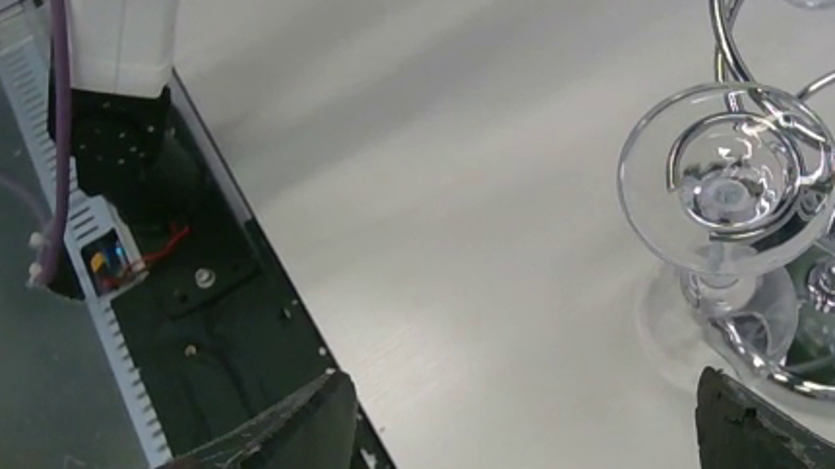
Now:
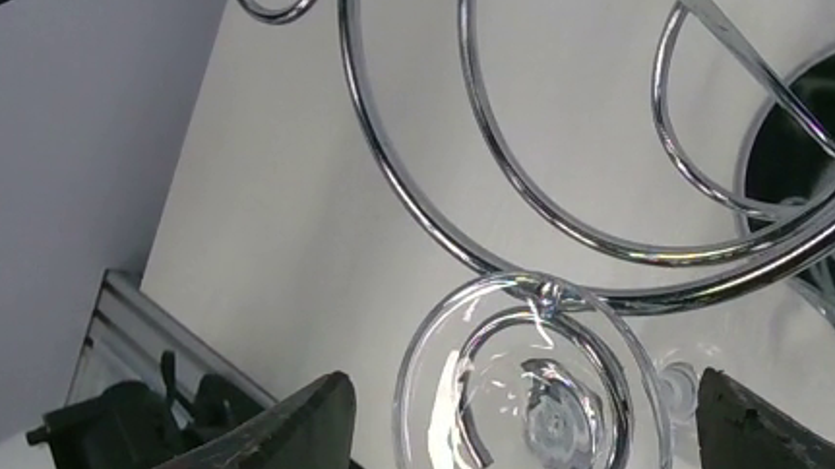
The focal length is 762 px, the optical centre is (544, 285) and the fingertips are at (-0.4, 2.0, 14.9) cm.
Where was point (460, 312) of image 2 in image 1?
[695, 101]
